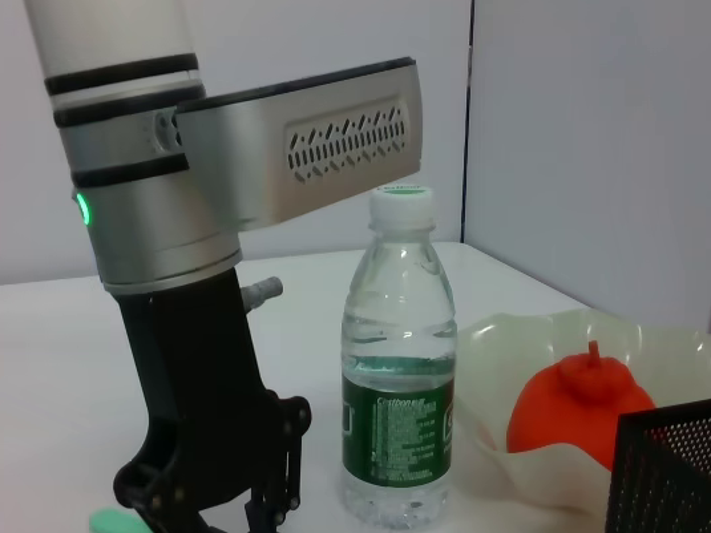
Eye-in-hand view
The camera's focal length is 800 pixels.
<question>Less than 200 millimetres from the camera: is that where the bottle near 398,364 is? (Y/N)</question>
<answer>N</answer>
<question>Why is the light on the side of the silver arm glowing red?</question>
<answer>The light on the arm is glowing green, not red.</answer>
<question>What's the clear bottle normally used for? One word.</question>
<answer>Drinking</answer>
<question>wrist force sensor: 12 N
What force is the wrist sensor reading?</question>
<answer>The wrist force sensor reads 12 N.</answer>
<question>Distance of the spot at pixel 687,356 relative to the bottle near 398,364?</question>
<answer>Just about 245 millimetres.</answer>
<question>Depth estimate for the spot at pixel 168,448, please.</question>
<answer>Roughly 320 millimetres.</answer>
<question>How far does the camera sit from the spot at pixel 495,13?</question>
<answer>That's 861 millimetres.</answer>
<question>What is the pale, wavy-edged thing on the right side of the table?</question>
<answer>A bowl</answer>
